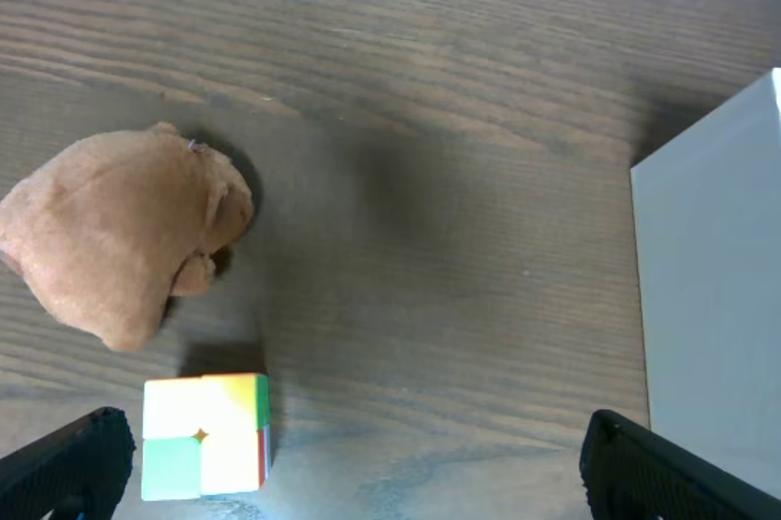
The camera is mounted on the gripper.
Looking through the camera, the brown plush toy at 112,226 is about 7.6 inches away.
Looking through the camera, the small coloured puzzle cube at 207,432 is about 8.1 inches away.
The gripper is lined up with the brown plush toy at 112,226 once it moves 3.8 inches to the left and 0.1 inches up.
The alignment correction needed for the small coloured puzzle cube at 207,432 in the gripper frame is 2.4 inches to the left and 3.2 inches down.
